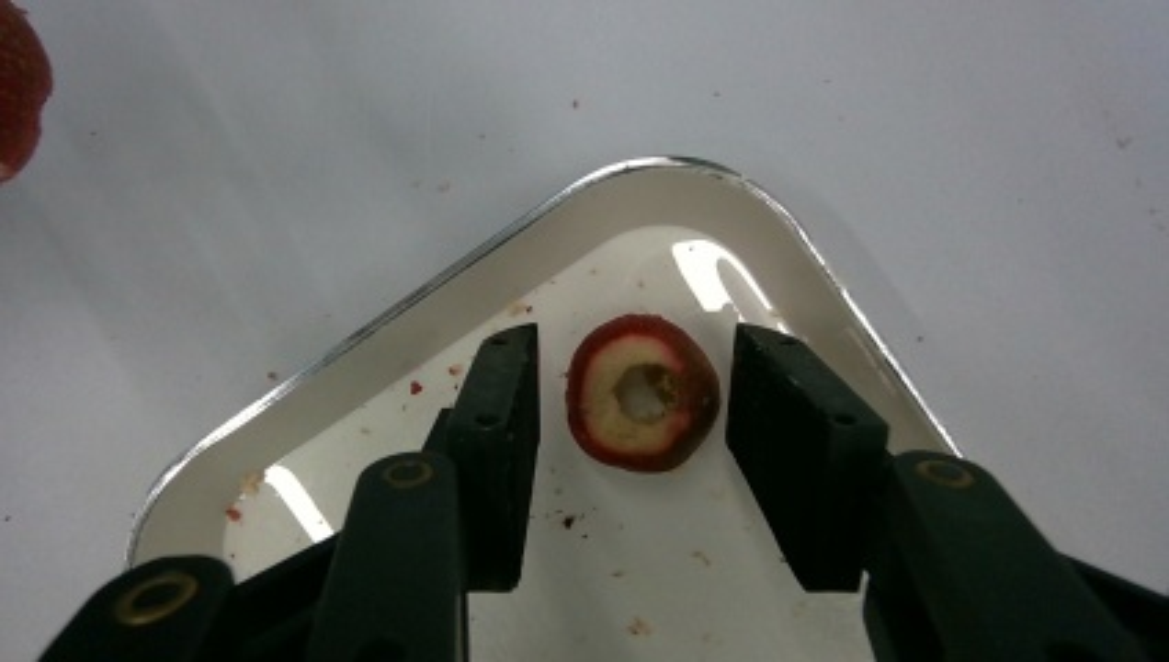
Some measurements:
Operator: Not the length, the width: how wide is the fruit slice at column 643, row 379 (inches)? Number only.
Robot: 1.1
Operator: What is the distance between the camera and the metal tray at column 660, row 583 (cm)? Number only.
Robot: 12.1
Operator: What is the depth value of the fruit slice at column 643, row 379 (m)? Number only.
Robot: 0.108
